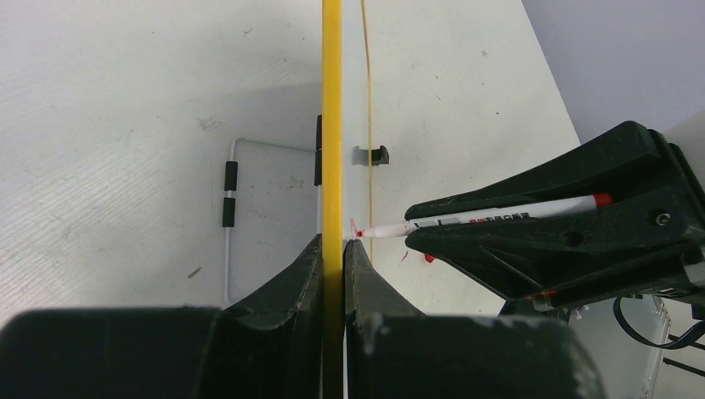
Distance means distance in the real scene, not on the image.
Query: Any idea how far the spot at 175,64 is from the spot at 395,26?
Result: roughly 11.1 inches
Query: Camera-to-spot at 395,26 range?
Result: roughly 18.1 inches
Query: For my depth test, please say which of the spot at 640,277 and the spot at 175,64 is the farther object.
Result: the spot at 175,64
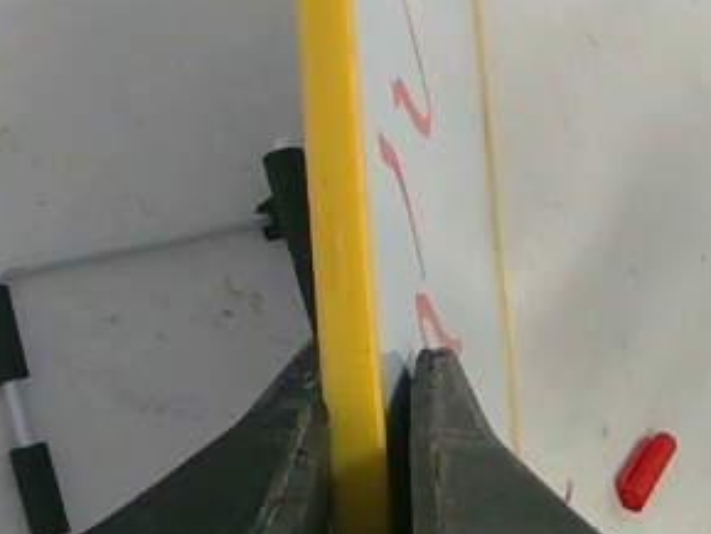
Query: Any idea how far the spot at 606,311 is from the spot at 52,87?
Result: roughly 10.4 inches
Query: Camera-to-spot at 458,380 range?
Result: roughly 4.9 inches
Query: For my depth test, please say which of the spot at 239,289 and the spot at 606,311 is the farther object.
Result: the spot at 606,311
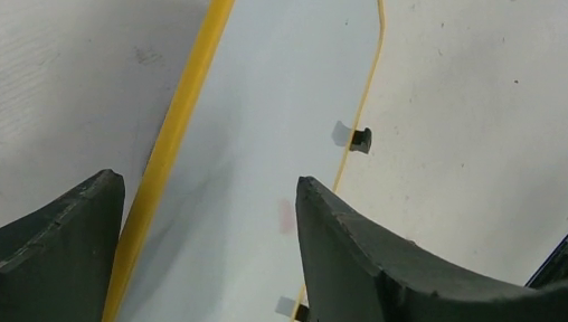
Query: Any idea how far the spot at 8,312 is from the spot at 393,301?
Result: roughly 2.2 inches
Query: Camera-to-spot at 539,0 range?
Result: roughly 24.0 inches
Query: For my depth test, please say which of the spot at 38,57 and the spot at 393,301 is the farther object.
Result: the spot at 38,57
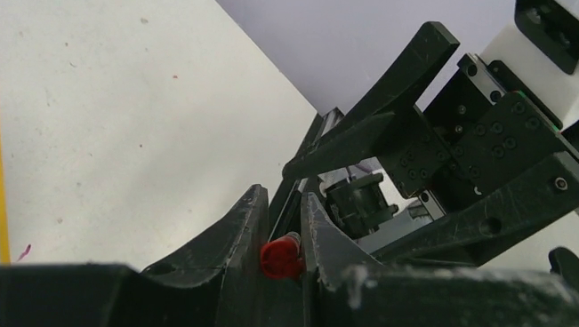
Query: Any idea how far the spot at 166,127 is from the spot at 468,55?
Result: roughly 15.8 inches
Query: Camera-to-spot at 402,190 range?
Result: roughly 9.9 inches
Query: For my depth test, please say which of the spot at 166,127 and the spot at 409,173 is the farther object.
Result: the spot at 166,127
